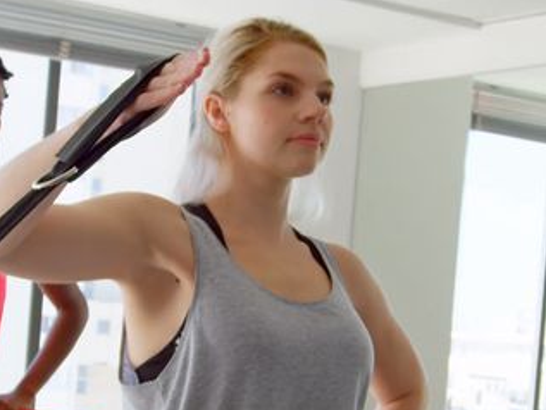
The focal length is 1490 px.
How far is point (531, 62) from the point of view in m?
4.28

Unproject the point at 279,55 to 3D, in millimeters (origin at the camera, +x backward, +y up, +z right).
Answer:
(-2164, 214, 10)

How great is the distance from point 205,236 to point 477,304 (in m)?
2.58

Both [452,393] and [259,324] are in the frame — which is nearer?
[259,324]

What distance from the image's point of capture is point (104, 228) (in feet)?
6.25

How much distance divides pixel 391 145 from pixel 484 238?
522 mm

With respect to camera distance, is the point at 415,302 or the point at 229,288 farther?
the point at 415,302

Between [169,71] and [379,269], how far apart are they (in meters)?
3.18

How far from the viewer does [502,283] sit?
4.43m

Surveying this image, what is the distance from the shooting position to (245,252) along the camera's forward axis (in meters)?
2.10

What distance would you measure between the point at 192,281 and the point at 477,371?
8.64ft

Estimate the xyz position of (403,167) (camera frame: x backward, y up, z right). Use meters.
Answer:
(-4.79, 0.12, 0.42)

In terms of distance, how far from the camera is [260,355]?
196 cm

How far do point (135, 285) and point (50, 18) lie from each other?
243 cm

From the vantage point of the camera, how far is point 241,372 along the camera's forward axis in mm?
1954

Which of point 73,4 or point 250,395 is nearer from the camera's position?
point 250,395

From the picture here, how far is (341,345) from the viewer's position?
2043mm

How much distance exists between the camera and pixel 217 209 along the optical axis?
2.14 metres

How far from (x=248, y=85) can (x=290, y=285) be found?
0.98 feet

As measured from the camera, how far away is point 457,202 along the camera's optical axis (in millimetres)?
4575

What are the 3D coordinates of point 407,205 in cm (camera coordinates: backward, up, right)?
(-477, 0, 43)
